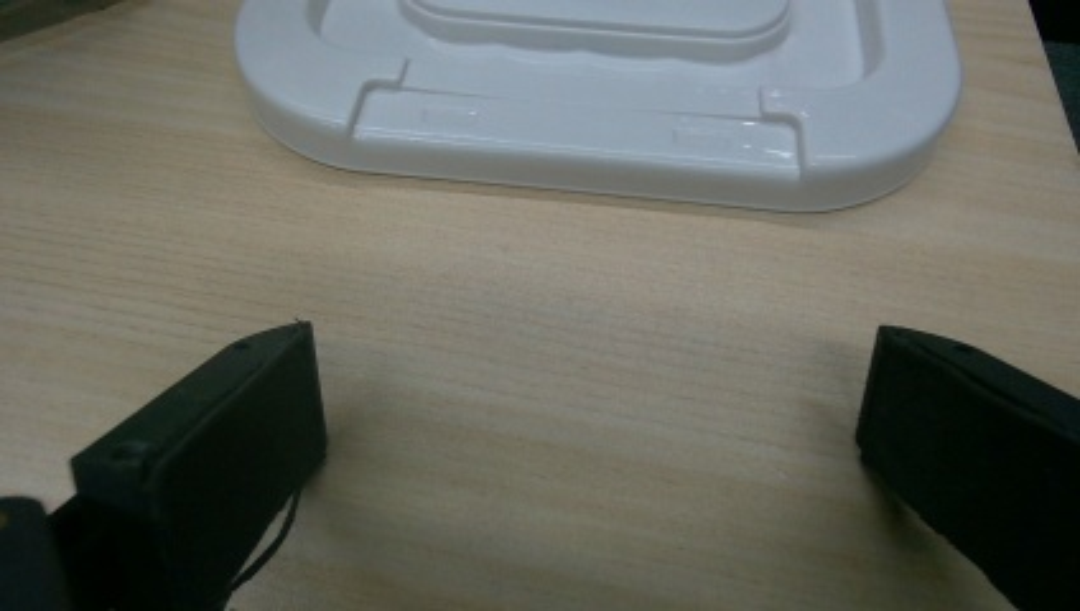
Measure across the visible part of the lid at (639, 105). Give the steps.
Real size ≈ 15.3 cm
Opposite edges: (255, 105), (953, 105)
Size in the image = 953 - 255 = 698 px
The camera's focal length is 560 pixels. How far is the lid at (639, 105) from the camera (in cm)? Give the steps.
Depth = focal length × real size / size in the image = 560 × 15.3 / 698 = 12.3 cm
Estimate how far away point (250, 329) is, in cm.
11.1
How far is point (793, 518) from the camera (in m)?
0.09
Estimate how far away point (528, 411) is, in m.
0.10
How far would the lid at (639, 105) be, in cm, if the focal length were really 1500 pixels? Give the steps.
Depth = focal length × real size / size in the image = 1500 × 15.3 / 698 = 32.9 cm
